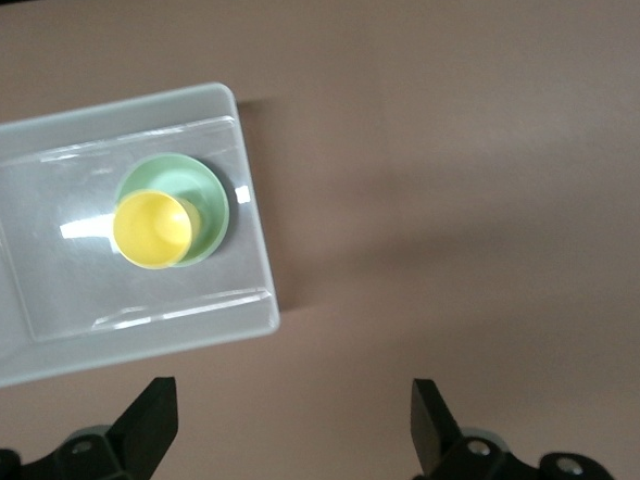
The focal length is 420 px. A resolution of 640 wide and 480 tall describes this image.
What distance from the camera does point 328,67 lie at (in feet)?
1.581

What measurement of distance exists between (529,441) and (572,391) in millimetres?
85

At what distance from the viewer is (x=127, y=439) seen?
11.4 cm

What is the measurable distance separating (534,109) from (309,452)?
504 mm

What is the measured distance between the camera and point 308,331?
1.685 feet

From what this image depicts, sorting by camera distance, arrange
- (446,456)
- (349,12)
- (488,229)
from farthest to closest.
(488,229), (349,12), (446,456)

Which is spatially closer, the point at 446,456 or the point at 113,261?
the point at 446,456

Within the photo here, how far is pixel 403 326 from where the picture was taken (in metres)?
0.518

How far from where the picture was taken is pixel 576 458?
0.097 m

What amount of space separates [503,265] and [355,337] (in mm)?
202

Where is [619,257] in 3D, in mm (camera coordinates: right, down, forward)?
(375, 23, 521)

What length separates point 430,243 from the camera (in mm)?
508

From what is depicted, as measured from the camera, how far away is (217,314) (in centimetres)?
49.3

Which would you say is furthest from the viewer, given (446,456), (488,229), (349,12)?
(488,229)

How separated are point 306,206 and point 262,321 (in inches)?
5.77

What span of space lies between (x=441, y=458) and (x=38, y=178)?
1.733 ft

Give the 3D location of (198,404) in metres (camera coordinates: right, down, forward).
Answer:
(-0.151, 0.205, 0.518)

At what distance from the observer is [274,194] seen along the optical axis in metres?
0.495

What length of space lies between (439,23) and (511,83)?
4.28 inches

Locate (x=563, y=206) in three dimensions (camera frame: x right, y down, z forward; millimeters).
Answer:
(297, -40, 511)

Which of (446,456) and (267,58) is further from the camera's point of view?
(267,58)

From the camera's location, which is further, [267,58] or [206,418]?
[206,418]

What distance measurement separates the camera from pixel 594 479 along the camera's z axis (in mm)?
92
